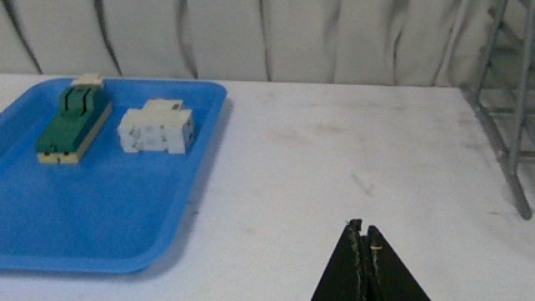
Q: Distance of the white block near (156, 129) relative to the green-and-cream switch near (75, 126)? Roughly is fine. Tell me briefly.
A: Close to 10 cm.
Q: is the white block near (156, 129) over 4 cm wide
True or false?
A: true
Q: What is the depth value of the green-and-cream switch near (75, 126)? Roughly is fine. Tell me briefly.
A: Somewhere near 57 cm.
